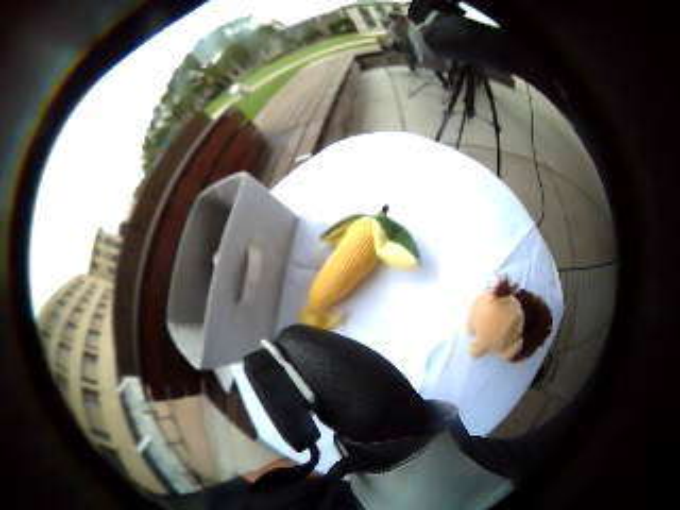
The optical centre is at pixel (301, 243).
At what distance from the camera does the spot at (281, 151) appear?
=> roughly 1.211 m
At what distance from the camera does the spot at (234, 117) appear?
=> roughly 1.172 m
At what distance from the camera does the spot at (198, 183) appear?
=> roughly 1.032 m
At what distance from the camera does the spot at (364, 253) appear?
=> roughly 0.228 m
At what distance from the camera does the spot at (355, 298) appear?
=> roughly 0.250 m
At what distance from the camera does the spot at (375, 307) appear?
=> roughly 0.232 m
